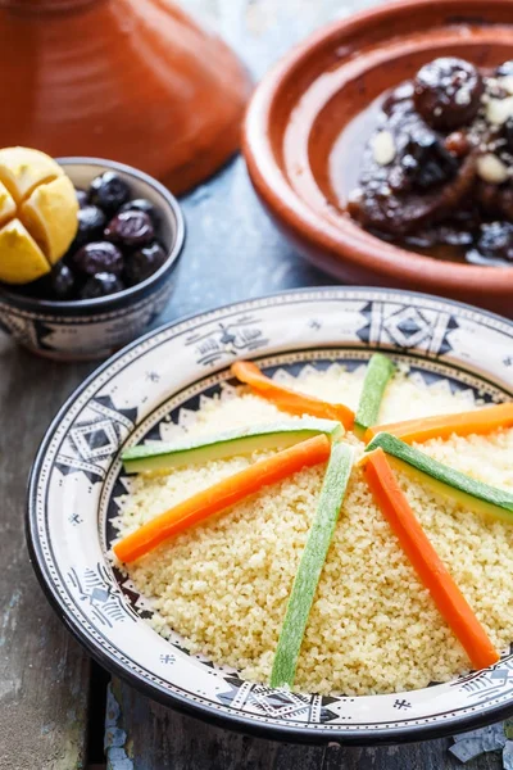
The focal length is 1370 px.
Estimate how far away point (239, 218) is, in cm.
83.5
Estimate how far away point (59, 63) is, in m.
0.80
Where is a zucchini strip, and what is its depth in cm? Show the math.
Pixel: (312, 565)
Edges: (278, 685), (345, 444)
Apparent size = √((345 − 278)² + (685 − 444)²) = 250 px
Actual size ≈ 10.5 cm
Depth = focal length × actual size ÷ apparent size = 1370 × 10.5 ÷ 250 = 57.5 cm
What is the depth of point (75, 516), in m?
0.61
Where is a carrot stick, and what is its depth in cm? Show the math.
Pixel: (428, 561)
Edges: (370, 456), (487, 666)
Apparent size = √((487 − 370)² + (666 − 456)²) = 240 px
Actual size ≈ 10.0 cm
Depth = focal length × actual size ÷ apparent size = 1370 × 10.0 ÷ 240 = 57.1 cm
